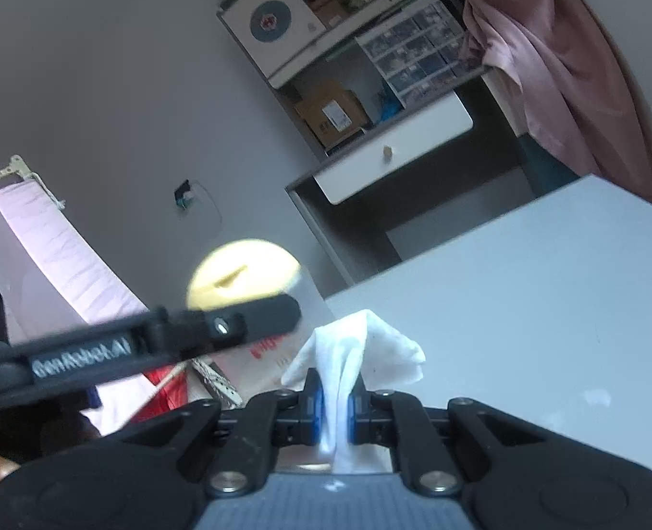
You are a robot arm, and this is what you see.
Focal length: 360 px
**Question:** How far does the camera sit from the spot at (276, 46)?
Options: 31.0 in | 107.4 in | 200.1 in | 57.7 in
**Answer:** 57.7 in

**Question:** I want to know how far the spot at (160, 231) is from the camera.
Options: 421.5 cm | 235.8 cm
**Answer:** 235.8 cm

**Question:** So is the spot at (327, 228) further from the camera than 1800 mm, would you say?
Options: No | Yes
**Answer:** No

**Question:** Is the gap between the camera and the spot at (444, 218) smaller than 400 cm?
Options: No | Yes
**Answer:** Yes

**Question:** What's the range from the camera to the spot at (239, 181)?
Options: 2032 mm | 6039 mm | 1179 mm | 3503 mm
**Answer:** 2032 mm

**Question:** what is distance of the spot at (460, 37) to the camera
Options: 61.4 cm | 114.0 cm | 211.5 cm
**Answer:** 114.0 cm

